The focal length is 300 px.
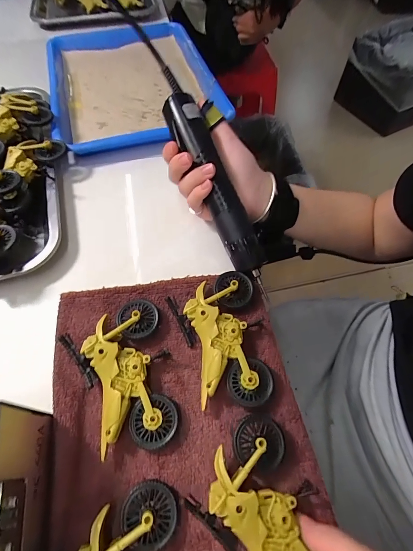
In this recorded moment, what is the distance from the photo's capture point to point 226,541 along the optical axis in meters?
0.191

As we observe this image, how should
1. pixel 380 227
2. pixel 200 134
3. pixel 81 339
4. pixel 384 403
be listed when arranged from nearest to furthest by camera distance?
pixel 81 339 < pixel 200 134 < pixel 384 403 < pixel 380 227

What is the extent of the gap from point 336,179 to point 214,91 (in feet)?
5.298

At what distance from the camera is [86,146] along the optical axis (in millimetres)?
382

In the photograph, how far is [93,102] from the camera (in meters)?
0.458

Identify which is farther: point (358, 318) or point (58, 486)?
point (358, 318)

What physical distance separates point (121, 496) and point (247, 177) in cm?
29.9

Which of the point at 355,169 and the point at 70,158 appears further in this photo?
the point at 355,169

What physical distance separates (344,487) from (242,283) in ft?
0.873

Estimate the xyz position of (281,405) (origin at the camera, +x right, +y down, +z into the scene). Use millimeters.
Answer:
(61, 105, 239)

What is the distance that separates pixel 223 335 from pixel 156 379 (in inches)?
2.69

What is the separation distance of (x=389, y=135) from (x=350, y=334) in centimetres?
180.4

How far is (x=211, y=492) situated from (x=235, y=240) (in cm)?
20.1

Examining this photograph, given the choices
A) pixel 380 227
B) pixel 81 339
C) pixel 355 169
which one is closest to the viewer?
pixel 81 339

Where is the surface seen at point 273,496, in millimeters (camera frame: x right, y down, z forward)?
(45, 149, 199)

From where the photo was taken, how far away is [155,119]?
0.456 metres

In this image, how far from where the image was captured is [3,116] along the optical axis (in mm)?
366

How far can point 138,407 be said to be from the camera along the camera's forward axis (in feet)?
0.760

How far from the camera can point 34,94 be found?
1.457 ft

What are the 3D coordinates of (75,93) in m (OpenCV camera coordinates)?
(-0.209, -0.290, 0.474)

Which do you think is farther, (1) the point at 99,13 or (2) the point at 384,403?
(1) the point at 99,13

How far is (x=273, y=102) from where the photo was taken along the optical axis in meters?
1.350

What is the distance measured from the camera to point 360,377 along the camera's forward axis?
1.212 feet
